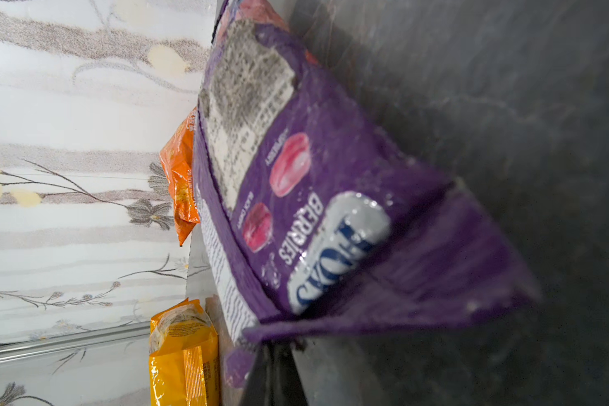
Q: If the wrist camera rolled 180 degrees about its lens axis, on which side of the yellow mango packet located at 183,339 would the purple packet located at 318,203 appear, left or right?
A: left
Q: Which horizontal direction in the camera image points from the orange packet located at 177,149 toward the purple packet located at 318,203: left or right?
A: right
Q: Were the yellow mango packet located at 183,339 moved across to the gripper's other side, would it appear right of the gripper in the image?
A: yes
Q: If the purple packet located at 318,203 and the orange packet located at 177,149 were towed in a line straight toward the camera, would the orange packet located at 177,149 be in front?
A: no
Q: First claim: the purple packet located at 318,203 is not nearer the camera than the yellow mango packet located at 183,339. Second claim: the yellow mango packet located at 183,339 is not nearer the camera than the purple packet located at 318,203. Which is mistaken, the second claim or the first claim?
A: the first claim
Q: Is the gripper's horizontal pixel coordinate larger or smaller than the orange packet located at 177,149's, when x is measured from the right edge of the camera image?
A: smaller
